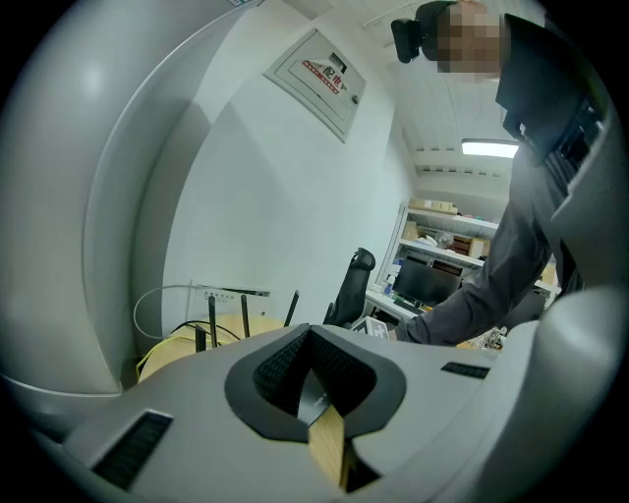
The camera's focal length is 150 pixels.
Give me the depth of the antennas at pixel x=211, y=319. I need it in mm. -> About 195 millimetres
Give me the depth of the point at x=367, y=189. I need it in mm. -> About 856 millimetres
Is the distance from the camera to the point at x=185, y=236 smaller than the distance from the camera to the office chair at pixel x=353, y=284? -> Yes
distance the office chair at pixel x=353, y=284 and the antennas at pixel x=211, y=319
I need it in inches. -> About 44.3 inches
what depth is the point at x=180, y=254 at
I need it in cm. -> About 37.7 centimetres
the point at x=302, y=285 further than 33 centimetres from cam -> Yes
